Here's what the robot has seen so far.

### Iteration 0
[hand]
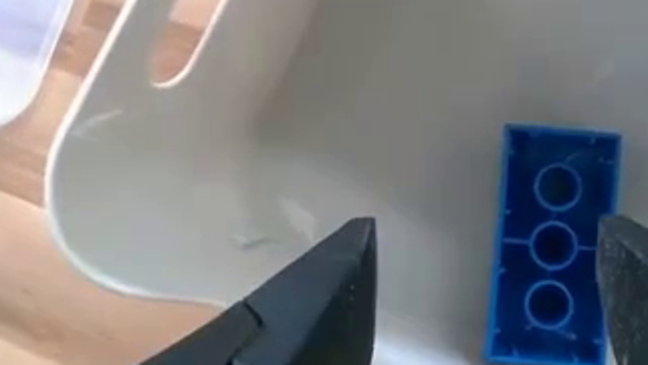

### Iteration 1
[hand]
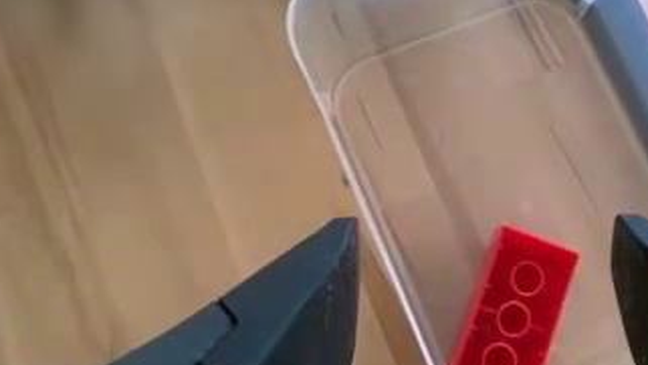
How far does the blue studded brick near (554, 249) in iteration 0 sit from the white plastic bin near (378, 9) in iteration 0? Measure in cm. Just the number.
9.4

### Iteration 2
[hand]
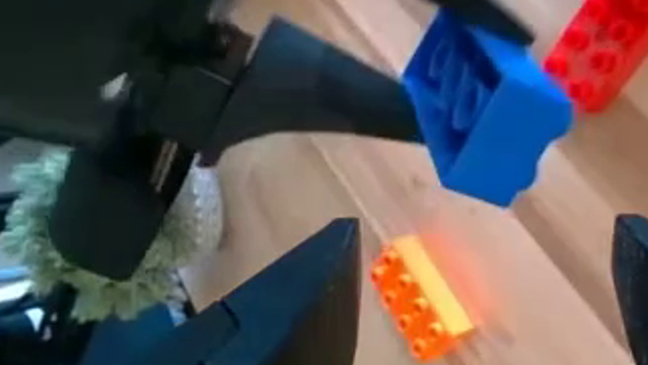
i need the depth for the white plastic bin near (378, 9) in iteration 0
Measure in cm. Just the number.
20.9
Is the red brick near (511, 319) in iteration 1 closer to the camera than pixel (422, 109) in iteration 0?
No.
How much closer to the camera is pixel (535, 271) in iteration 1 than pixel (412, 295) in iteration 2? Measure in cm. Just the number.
12.0
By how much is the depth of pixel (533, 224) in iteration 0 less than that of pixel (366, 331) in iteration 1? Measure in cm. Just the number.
9.4
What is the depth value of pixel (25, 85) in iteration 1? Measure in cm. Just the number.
29.2
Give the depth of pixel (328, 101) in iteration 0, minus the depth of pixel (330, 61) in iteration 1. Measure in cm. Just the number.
-7.4
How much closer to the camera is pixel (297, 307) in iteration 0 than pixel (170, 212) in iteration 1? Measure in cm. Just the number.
20.6
